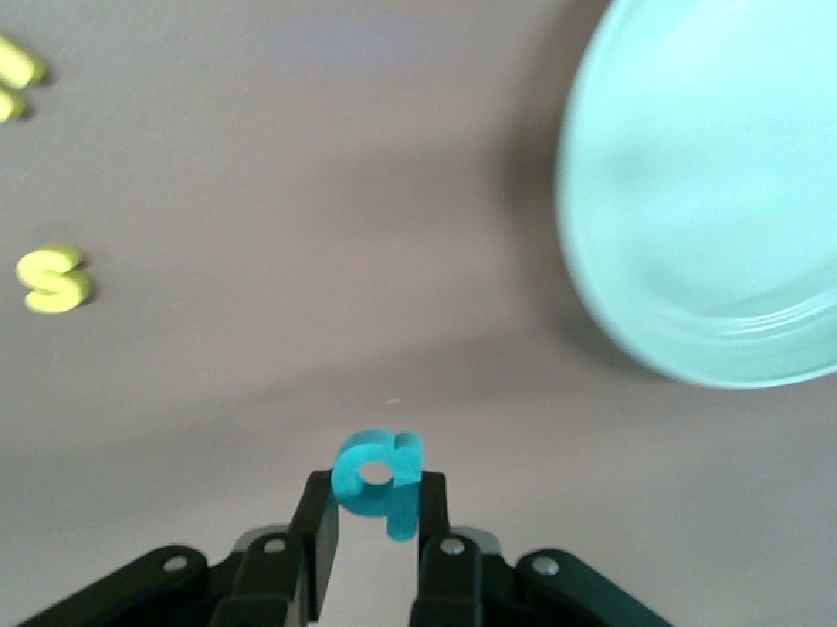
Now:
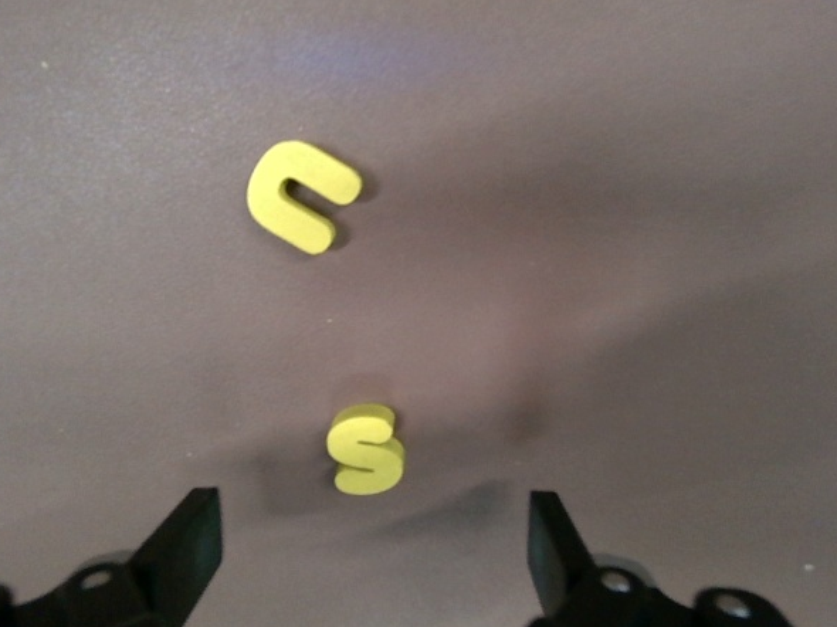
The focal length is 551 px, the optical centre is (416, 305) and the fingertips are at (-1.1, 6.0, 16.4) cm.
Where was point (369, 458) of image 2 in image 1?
[53, 284]
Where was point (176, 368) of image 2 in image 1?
out of view
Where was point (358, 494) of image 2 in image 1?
[44, 311]
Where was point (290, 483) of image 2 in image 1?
out of view
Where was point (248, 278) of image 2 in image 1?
out of view
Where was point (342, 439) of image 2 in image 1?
[30, 267]
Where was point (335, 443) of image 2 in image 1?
[23, 271]
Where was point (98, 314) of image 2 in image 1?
out of view
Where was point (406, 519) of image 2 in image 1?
[92, 336]
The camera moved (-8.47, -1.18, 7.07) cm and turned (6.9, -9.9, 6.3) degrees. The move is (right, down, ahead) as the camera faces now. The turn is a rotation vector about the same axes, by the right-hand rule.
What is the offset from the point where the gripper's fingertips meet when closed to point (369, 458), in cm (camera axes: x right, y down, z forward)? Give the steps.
In image 1: (53, 284)
Lens distortion: small
Without the rotation = (53, 284) rotated by (-6.9, 9.9, -6.3) degrees = (178, 381)
Shift in x = 178 − 369 = -191 px
Pixels from centre = 178 − 416 = -238 px
Depth = (focal length × move right − pixels from centre × move ahead) / shift = (551 × (-8.47) − (-238) × 7.07) / (-191) = (-4666.97 − (-1682.66)) / (-191) = -2984.31 / (-191) = 15.6 cm
Right of the camera = (x − centre x) × depth / focal length = (369 − 416) × 15.6 / 551 = -1.3 cm
Down from the camera = (y − centre y) × depth / focal length = (458 − 305) × 15.6 / 551 = 4.3 cm
From the fingertips = (right, down, depth) − fingertips = (-1.3, 4.3, 15.6) − (-1.1, 6.0, 16.4) = (-0.2, -1.7, -0.8) cm
Between the fingers? maybe
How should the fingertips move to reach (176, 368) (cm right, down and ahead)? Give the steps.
In image 1: out of view, so can't triangulate
Estimated depth ≈ 15.4 cm
Right of the camera = (x − centre x) × depth / focal length = (176 − 416) × 15.4 / 551 = -6.7 cm
Down from the camera = (y − centre y) × depth / focal length = (368 − 305) × 15.4 / 551 = 1.8 cm
From the fingertips = (right, down, depth) − fingertips = (-6.7, 1.8, 15.4) − (-1.1, 6.0, 16.4) = (-5.6, -4.2, -1.0) cm
Between the fingers? no
